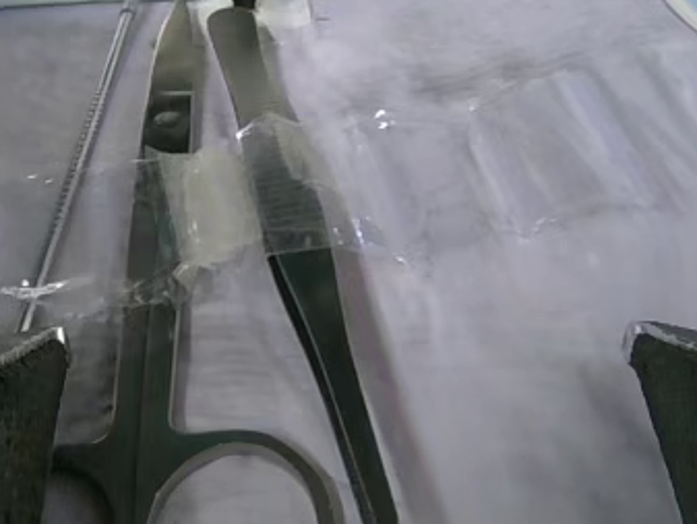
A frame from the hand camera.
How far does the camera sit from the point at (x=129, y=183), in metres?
About 0.119 m
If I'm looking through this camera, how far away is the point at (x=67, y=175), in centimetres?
About 12.0 cm
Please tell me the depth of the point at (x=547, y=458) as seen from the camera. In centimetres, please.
About 9.5 cm
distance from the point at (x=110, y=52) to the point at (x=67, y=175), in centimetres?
About 3.1 cm
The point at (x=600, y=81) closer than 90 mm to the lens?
Nope
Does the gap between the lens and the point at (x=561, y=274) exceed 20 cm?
Nope
